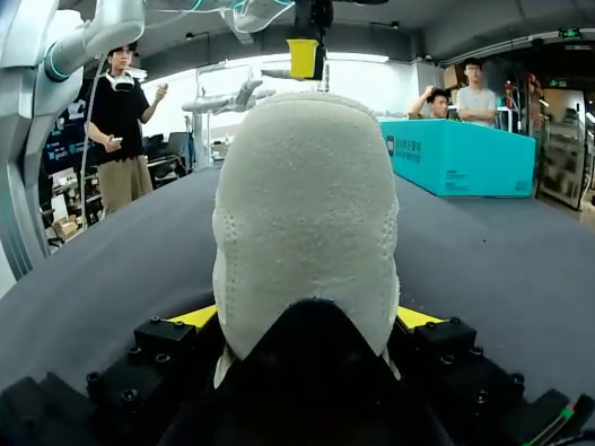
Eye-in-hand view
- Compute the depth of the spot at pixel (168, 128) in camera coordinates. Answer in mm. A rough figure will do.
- Measured from the camera, the spot at pixel (168, 128) is 4336 mm away.
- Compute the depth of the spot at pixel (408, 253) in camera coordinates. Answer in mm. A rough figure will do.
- Measured from the camera, the spot at pixel (408, 253) is 206 mm away.
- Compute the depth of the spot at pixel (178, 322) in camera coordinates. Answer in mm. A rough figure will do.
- Measured from the camera, the spot at pixel (178, 322) is 78 mm away.
